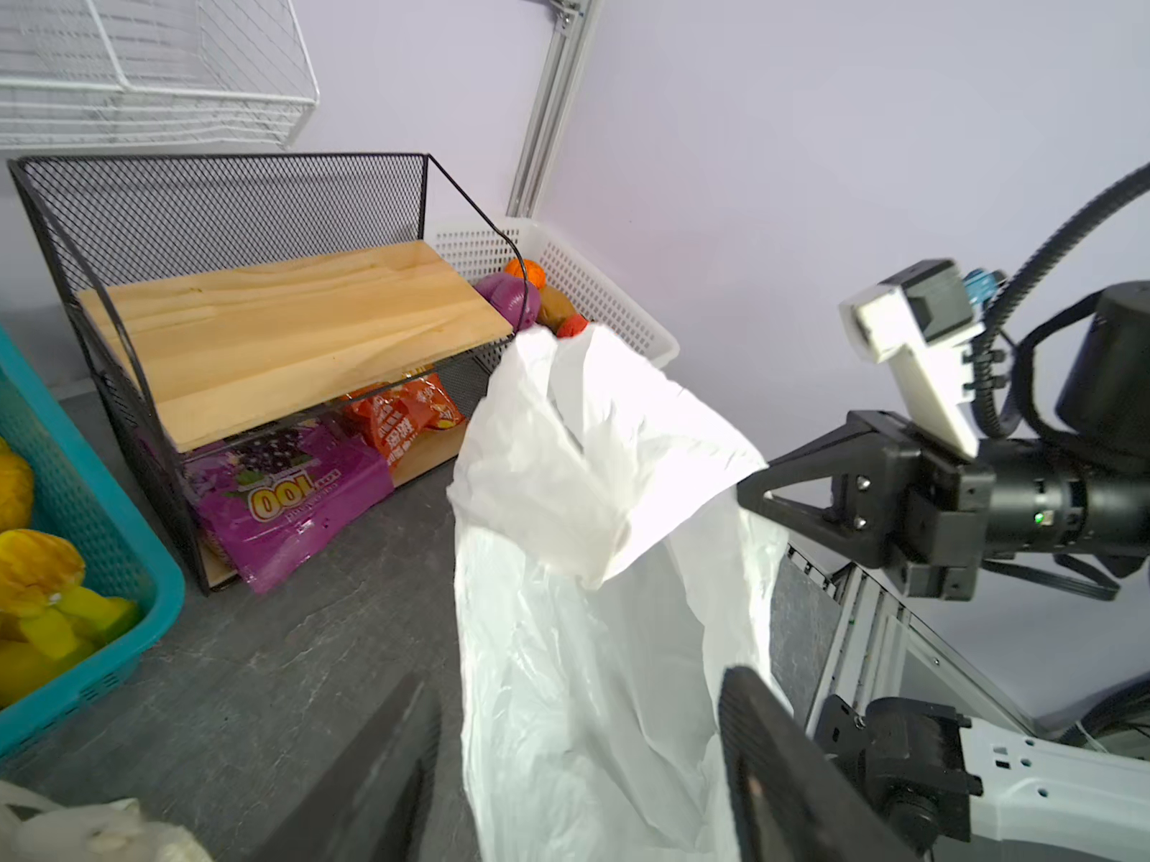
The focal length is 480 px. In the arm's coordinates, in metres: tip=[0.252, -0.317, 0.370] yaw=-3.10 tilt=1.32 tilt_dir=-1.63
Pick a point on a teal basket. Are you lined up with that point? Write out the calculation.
Teal basket: at (75, 478)
Going straight down, the gripper lands: below the image
Offset right in the image ≈ -0.262 m
Offset up in the image ≈ 0.189 m
Image right, in the arm's axes = (cos(yaw), sin(yaw)) = (cos(-3.10), sin(-3.10)) = (-0.999, -0.042)
Image up, in the arm's axes = (-sin(yaw), cos(yaw)) = (0.042, -0.999)
Move = offset right × image right + offset up × image up = -0.262 × (-0.999, -0.042) + 0.189 × (0.042, -0.999) = (0.270, -0.178) m
Goal = tip + move = (0.252, -0.317) + (0.270, -0.178) = (0.522, -0.495) m
Distance to move = √(0.270² + (-0.178)²) = 0.323 m
Lined up (within 0.02 m)? 0.323 ≥ 0.02, so no
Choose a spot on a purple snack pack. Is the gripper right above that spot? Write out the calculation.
Purple snack pack: at (290, 493)
Going straight down, the gripper lands: below the image
Offset right in the image ≈ -0.142 m
Offset up in the image ≈ 0.225 m
Image right, in the arm's axes = (cos(yaw), sin(yaw)) = (cos(-3.10), sin(-3.10)) = (-0.999, -0.042)
Image up, in the arm's axes = (-sin(yaw), cos(yaw)) = (0.042, -0.999)
Move = offset right × image right + offset up × image up = -0.142 × (-0.999, -0.042) + 0.225 × (0.042, -0.999) = (0.151, -0.219) m
Goal = tip + move = (0.252, -0.317) + (0.151, -0.219) = (0.403, -0.536) m
Distance to move = √(0.151² + (-0.219)²) = 0.266 m
Lined up (within 0.02 m)? 0.266 ≥ 0.02, so no
